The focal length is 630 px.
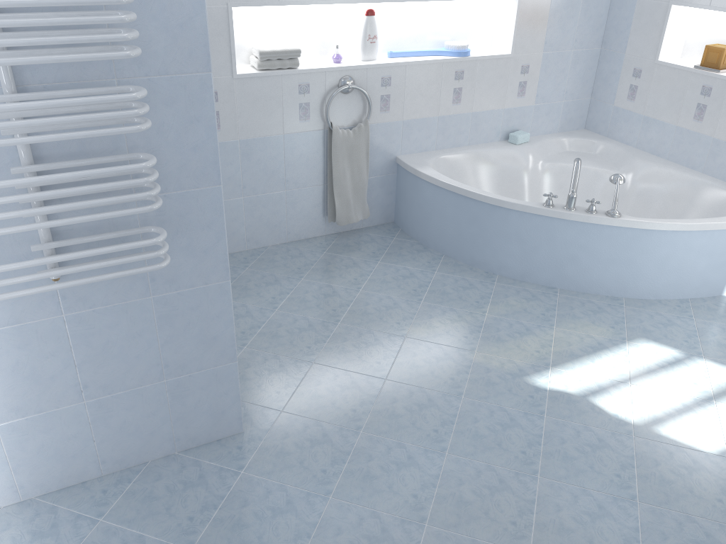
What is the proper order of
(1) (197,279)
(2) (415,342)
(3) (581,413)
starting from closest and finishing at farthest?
(1) (197,279)
(3) (581,413)
(2) (415,342)

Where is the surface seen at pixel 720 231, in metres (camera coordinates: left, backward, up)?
(-1.80, -3.16, 0.20)

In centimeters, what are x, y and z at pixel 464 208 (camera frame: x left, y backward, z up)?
(-56, -349, 35)

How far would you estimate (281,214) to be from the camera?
3.68 metres

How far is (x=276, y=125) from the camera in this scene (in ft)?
11.2

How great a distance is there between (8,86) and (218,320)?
93cm

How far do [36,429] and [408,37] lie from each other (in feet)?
9.52

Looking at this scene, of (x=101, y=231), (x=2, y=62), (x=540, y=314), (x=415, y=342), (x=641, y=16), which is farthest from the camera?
(x=641, y=16)

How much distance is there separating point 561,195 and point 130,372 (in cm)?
304

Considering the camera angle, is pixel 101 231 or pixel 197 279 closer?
pixel 101 231

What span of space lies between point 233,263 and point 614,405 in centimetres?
210

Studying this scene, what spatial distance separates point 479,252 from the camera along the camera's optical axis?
11.6 feet

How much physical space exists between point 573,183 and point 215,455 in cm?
217

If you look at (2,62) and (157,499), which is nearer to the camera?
(2,62)

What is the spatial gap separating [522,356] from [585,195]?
168cm

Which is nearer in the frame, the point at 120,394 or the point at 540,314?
the point at 120,394

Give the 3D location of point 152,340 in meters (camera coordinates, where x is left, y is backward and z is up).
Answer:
(0.68, -2.03, -0.22)

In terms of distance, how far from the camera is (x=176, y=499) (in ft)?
6.91

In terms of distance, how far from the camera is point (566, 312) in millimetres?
3195

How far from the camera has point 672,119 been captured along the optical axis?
3.85 meters

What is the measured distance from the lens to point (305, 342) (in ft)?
9.53

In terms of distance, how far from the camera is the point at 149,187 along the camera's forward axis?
1.80 metres

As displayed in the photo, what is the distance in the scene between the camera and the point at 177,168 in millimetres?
1816
